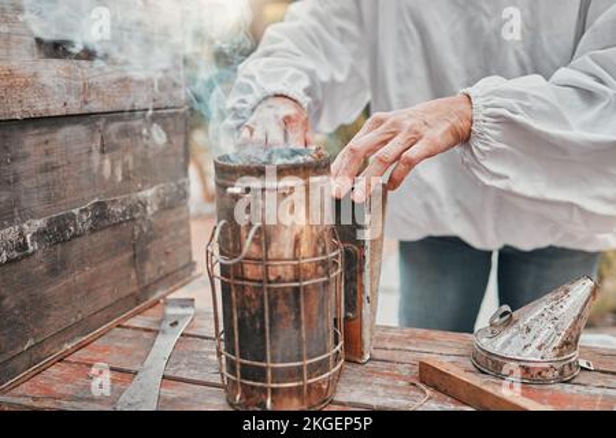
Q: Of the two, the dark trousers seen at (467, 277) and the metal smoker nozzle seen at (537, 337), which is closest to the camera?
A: Pretty sure it's the metal smoker nozzle.
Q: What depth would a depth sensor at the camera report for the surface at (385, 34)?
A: 1.34 m from the camera.
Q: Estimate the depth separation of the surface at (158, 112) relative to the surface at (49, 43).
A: Roughly 0.20 m farther from the camera.
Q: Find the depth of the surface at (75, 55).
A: That's 1.13 m.
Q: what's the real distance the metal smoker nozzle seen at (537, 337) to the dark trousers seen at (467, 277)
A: About 0.43 m.
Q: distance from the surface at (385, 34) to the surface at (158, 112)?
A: Estimated: 0.33 m.
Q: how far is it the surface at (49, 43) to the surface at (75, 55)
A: About 0.05 m.
